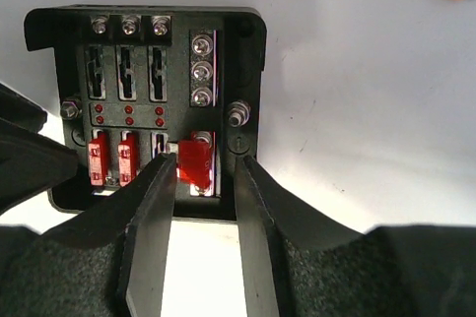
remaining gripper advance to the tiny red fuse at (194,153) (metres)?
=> approximately 0.007 m
